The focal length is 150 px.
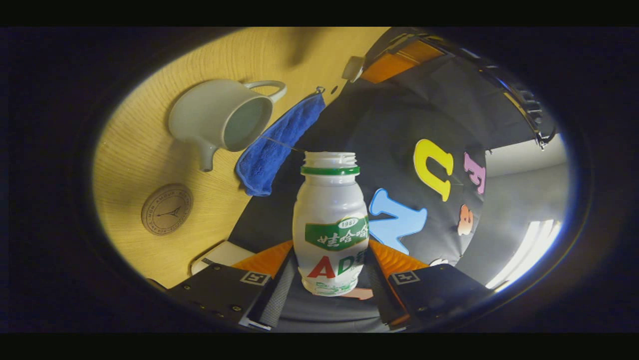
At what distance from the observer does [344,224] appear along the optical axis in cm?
9.5

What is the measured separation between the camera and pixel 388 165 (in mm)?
489

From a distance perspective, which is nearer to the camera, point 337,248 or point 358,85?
point 337,248

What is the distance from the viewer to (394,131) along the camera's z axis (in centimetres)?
48.1

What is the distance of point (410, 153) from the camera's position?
0.479 meters

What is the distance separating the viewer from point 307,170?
0.097 meters

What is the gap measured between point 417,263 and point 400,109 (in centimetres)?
67.9

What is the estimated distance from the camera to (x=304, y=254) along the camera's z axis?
108 mm

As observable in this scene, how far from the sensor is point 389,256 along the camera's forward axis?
99 mm

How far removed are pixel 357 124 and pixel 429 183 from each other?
384mm

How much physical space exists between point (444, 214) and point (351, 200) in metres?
0.663

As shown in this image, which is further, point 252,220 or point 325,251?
point 252,220

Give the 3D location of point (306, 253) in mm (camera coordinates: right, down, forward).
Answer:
(-10, 53, 106)

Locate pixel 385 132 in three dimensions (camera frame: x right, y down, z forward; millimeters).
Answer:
(245, -254, 484)

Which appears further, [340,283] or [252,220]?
[252,220]

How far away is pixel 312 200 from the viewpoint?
97mm

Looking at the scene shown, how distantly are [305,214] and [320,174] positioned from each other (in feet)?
0.104
